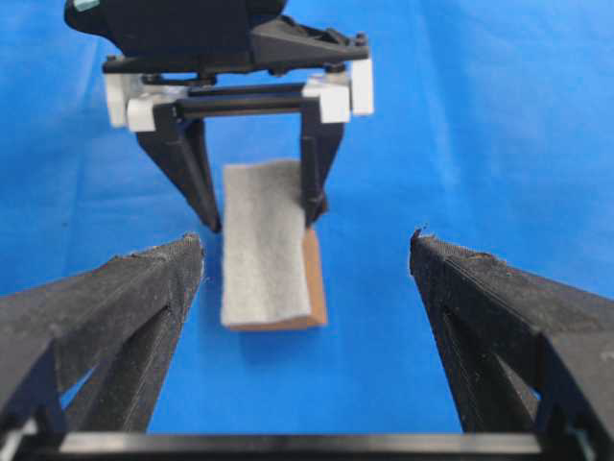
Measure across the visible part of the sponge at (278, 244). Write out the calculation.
Physical size ≈ 5.5 cm
Edge pixels: (223, 246), (317, 244)
Size in the image = √((317 - 223)² + (246 - 244)²) = 94 px
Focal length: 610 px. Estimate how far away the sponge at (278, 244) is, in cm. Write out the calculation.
Depth = focal length · physical size / size in the image = 610 · 5.5 / 94 = 35.7 cm
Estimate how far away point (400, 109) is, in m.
0.446
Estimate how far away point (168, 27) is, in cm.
24.2
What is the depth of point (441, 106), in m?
0.443
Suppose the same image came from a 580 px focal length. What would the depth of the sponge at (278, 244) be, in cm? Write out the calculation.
Depth = focal length · physical size / size in the image = 580 · 5.5 / 94 = 33.9 cm
